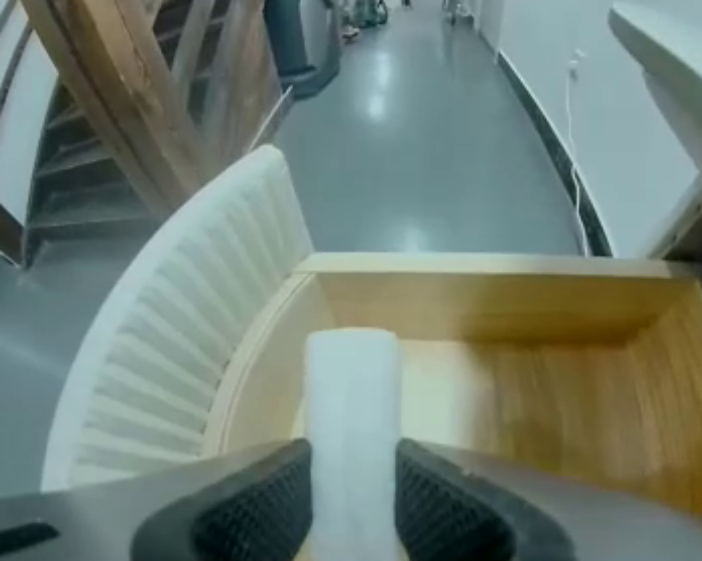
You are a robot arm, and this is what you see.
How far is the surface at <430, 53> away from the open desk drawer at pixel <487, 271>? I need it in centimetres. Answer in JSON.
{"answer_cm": 254.5}
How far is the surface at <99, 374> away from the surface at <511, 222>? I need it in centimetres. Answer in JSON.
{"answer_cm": 112.4}
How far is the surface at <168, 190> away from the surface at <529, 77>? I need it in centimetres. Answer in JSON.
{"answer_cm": 177.4}
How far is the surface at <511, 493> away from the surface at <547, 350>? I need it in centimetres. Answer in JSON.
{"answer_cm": 21.7}
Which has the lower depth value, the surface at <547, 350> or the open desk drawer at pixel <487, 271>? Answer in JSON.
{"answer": "open desk drawer at pixel <487, 271>"}
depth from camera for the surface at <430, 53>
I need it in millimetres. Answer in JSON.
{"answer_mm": 1981}
